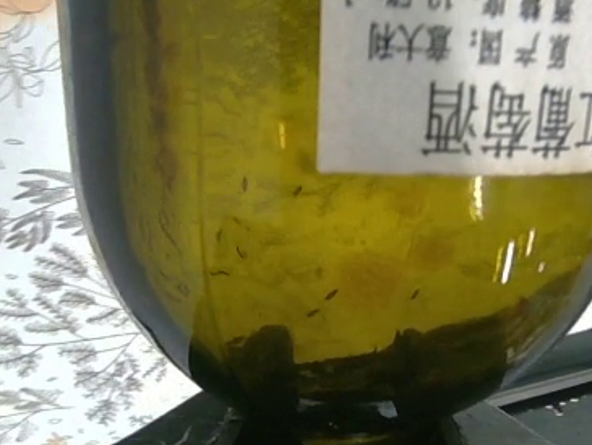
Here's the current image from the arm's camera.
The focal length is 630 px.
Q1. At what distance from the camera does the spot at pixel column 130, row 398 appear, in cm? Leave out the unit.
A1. 34.3

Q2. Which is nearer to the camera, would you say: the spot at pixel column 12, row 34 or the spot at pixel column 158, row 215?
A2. spot at pixel column 158, row 215

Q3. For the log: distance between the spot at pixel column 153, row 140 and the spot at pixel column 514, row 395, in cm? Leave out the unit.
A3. 34.2

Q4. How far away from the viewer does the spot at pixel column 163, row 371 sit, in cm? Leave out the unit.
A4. 33.6

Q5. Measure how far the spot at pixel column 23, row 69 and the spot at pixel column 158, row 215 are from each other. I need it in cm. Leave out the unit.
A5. 25.0

